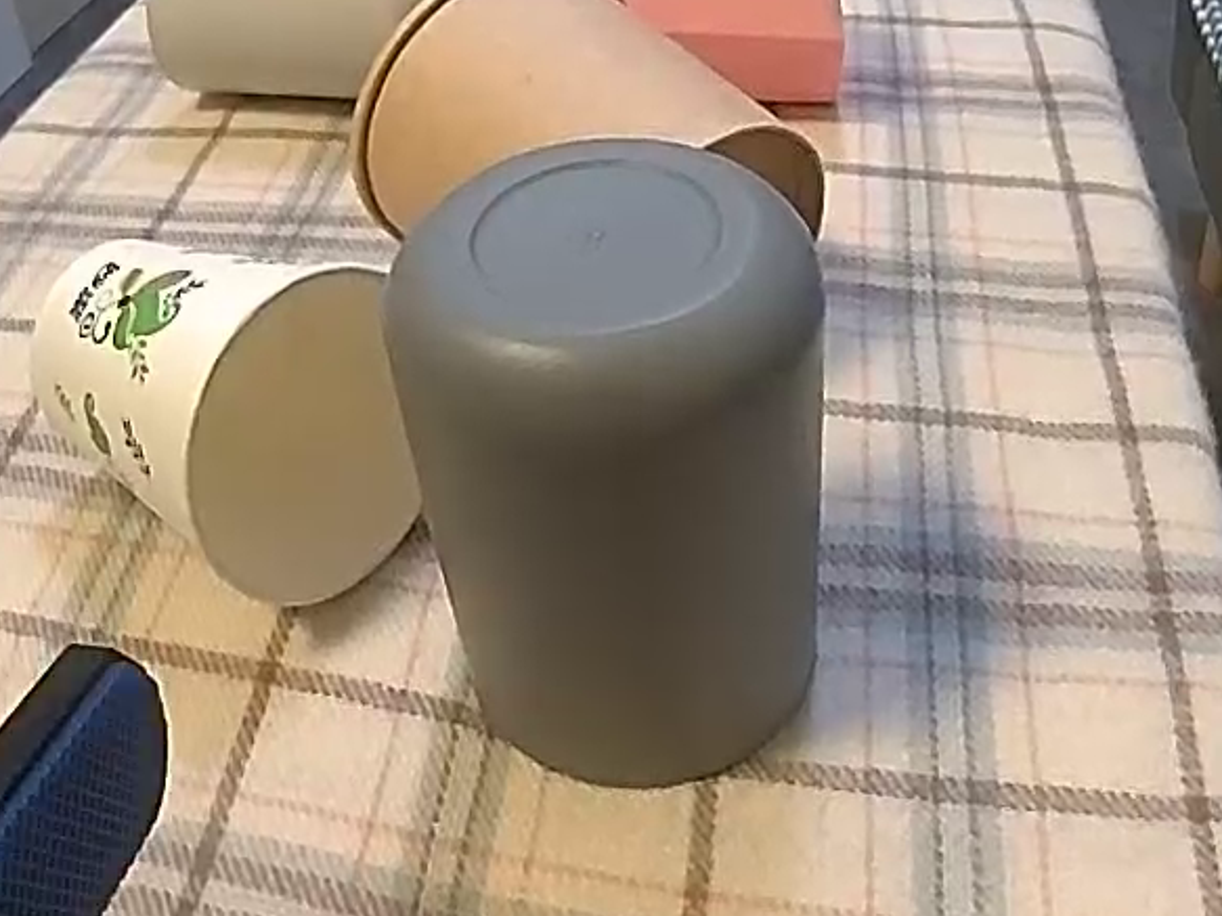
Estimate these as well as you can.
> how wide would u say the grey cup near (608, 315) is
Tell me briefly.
About 0.063 meters across.
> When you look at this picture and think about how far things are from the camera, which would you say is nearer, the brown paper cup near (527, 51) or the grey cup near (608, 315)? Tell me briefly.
The grey cup is closest.
